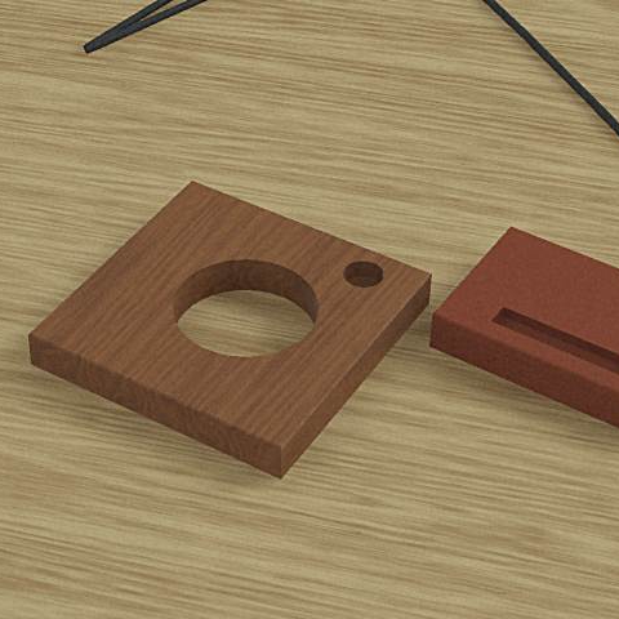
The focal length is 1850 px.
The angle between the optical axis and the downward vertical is 48 degrees.
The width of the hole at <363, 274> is 0.5 inches.
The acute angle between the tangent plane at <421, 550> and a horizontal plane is 0 degrees.
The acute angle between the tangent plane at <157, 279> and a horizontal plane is 0 degrees.
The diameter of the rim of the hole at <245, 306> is 1.7 inches.
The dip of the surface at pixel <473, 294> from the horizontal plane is 0 degrees.
